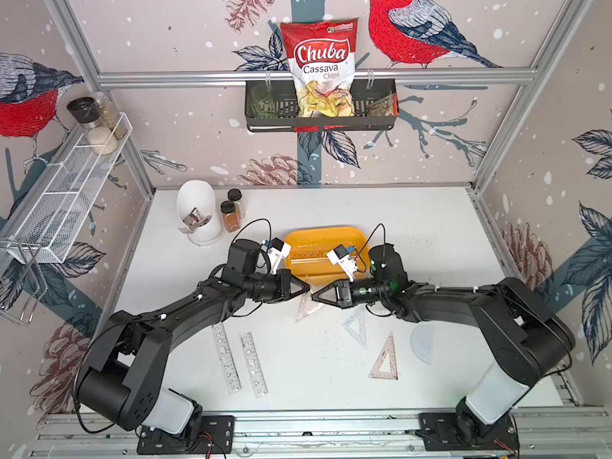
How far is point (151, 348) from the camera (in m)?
0.449
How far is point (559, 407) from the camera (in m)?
0.797
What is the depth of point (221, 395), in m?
0.807
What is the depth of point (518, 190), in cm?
106.6
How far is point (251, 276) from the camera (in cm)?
75.6
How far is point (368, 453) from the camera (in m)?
0.729
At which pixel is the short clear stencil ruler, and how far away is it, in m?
(257, 378), 0.824 m
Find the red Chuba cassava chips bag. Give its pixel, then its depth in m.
(321, 54), 0.820 m
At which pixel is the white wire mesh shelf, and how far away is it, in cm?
(44, 233), 71.6 cm
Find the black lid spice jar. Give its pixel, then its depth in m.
(86, 109), 0.785 m
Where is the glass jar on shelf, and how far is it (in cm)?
(110, 115), 86.2 cm
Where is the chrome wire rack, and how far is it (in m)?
(4, 280), 0.678 m
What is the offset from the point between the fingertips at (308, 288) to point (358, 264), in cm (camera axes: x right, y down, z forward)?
11.8, -6.1, -1.5
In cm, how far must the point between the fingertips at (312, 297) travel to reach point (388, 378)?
26.1
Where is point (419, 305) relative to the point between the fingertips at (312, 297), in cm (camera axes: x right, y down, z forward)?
19.6, -2.8, -17.6
